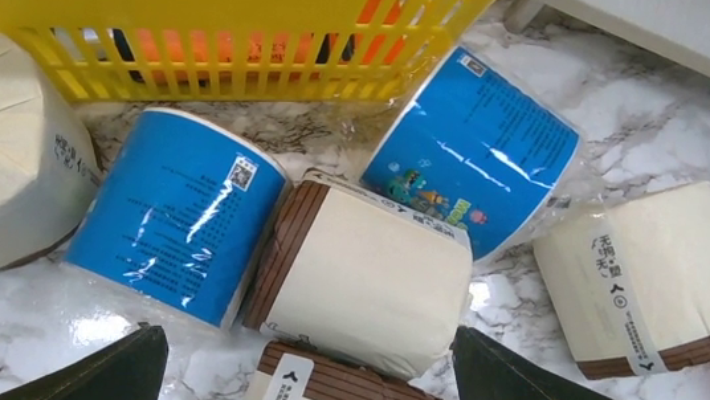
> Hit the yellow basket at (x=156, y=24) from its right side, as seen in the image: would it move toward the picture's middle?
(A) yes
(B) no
(B)
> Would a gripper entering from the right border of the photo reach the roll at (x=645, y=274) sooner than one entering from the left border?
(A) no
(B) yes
(B)
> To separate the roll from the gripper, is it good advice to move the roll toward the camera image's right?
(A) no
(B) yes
(B)
